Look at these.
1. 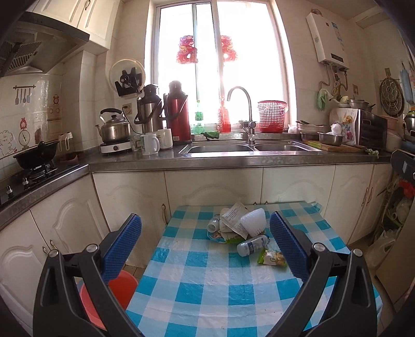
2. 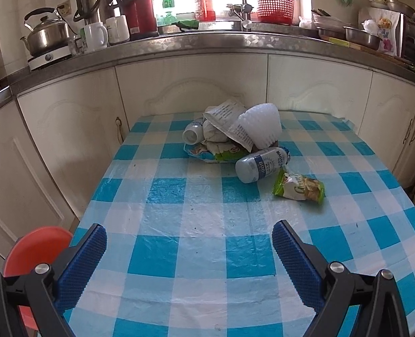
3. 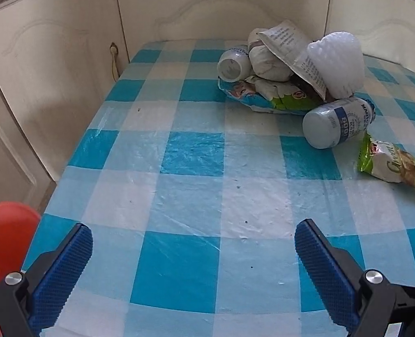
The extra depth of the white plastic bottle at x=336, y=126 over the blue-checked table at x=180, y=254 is four centimetres.
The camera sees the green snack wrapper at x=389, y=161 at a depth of twenty centimetres.
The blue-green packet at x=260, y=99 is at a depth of twenty-six centimetres.
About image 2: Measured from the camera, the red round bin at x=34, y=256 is thirty-one centimetres away.
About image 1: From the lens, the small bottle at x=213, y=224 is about forty-six centimetres away.
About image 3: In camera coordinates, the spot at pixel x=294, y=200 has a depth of twenty centimetres.
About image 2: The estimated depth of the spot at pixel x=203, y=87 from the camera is fifty-one centimetres.
